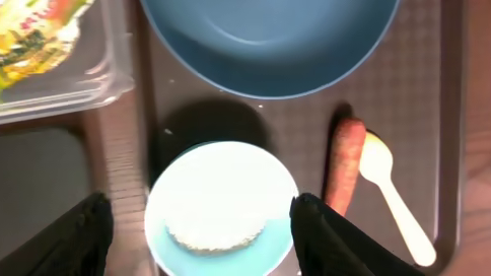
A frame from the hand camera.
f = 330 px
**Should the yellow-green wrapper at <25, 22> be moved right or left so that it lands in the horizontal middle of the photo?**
right

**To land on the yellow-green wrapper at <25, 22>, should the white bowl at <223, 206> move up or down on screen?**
up

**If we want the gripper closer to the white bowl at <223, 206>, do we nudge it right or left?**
right

